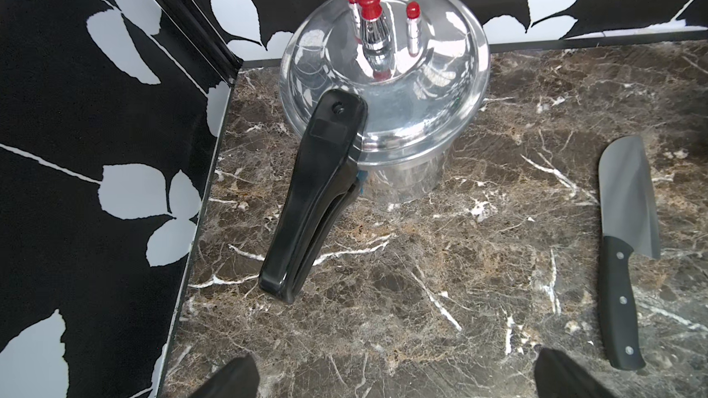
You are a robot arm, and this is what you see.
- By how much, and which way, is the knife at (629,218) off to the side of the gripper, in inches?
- It comes to 11.6 in right.
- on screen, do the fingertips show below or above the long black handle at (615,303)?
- The fingertips appear below the long black handle at (615,303) in the photo.
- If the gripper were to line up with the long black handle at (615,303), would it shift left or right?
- Right, that's it.
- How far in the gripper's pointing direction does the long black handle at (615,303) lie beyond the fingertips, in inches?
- About 6.6 in.
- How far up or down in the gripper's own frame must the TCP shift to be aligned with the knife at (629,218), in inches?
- You'd move 2.9 in down.
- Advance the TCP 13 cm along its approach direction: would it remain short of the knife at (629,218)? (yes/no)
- Yes
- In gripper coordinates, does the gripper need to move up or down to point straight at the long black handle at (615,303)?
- Shift down.
